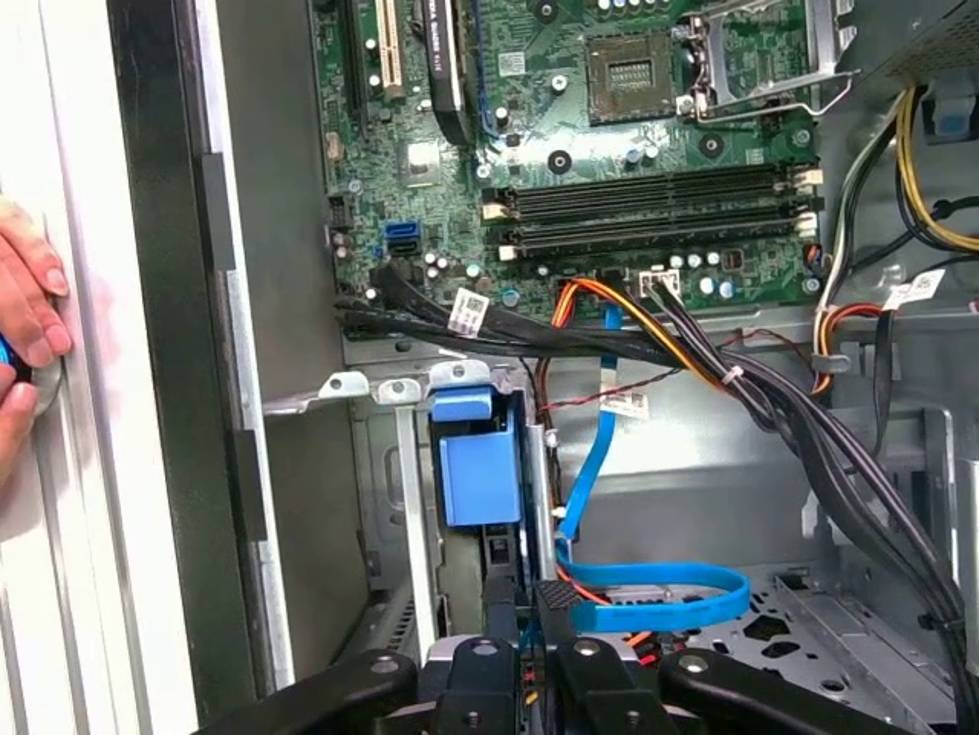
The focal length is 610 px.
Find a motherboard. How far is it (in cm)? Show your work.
Pixel: (522, 146)
Edge pixels: (326, 159), (817, 159)
Size in the image = 817 − 326 = 491 px
Actual size ≈ 24.6 cm
Distance from the camera = focal length × actual size ÷ size in the image = 610 × 24.6 ÷ 491 = 30.6 cm
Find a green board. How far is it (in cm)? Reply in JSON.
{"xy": [395, 172], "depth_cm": 31.3}
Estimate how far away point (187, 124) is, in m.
0.160
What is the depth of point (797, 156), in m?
0.297
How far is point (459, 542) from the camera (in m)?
0.182
